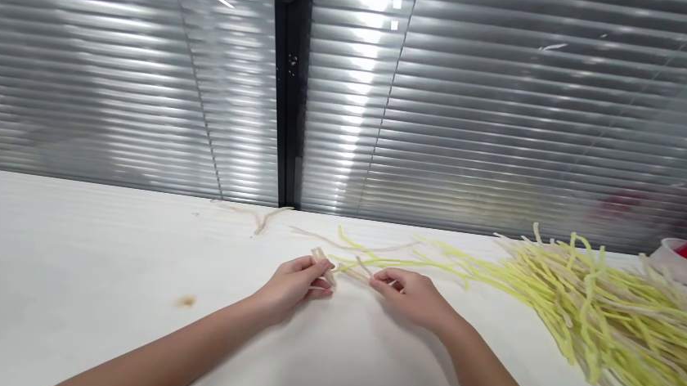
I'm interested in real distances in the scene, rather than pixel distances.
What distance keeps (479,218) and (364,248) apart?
339 millimetres

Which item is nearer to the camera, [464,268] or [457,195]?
[464,268]

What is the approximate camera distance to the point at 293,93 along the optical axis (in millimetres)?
452

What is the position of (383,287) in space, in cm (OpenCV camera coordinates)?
(5.3, 16.7, 32.2)

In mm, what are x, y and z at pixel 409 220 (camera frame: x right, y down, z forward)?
(161, 92, 623)

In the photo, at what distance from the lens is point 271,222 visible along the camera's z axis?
20.26 inches

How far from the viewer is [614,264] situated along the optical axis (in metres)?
0.509

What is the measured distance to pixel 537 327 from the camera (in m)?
0.340

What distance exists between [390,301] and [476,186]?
413 mm

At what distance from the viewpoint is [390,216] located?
624 mm

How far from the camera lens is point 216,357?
22.6 cm

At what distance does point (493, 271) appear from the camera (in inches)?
16.78

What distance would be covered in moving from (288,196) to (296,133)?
178 mm

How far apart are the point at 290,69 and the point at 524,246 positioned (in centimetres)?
59.5

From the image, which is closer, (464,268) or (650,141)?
(464,268)

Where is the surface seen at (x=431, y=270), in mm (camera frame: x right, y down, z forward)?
(142, 164, 394)

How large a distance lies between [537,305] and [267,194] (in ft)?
1.903

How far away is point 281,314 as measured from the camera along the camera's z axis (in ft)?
0.866

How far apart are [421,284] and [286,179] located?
0.378 m

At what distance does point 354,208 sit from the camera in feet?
2.070

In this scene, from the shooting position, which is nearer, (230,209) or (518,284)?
(518,284)
